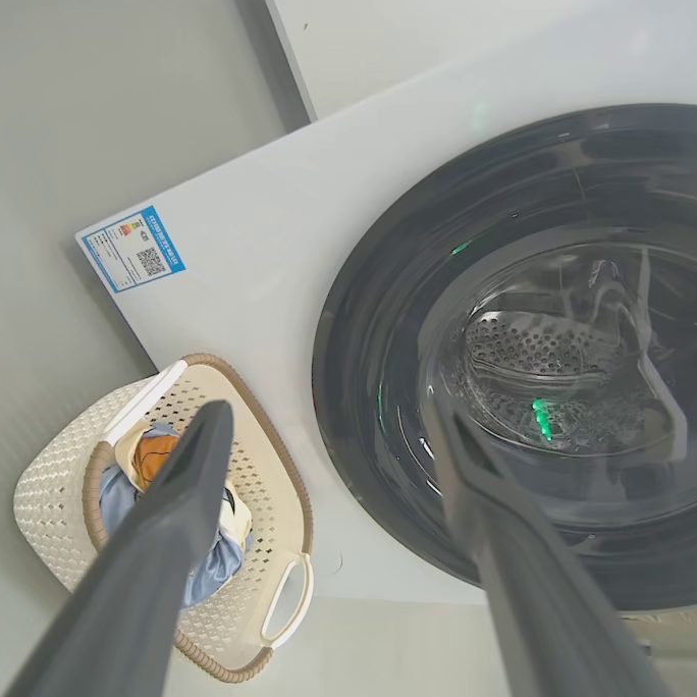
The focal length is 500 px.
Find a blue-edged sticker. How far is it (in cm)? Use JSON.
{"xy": [130, 247], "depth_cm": 50.0}
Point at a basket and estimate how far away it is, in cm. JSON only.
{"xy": [221, 639], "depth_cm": 50.1}
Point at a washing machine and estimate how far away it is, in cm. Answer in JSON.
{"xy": [625, 224], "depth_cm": 36.4}
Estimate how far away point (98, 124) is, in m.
0.62
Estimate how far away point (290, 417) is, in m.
0.55
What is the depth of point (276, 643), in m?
0.49
